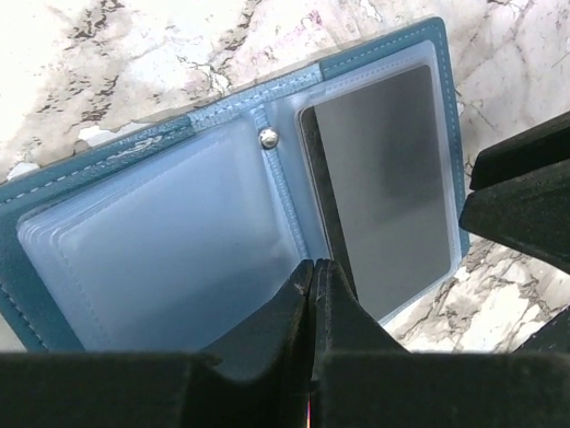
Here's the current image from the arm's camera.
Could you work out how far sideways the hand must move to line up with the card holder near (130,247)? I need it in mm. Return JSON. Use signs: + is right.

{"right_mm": -46}

